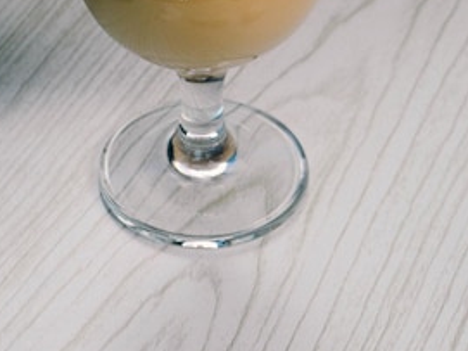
What depth does the camera see the glass foot at? (in mm) Roughly is fine. 652 mm
Please tell me the depth of pixel (204, 94) as seen from the camera. (in mm) Roughly is fine. 642 mm
please estimate depth for pixel (92, 248)
(in mm) Roughly is fine. 625 mm
How far is pixel (175, 268) located from the glass foot at (211, 194)? (in mm) Roughly is fine. 40 mm
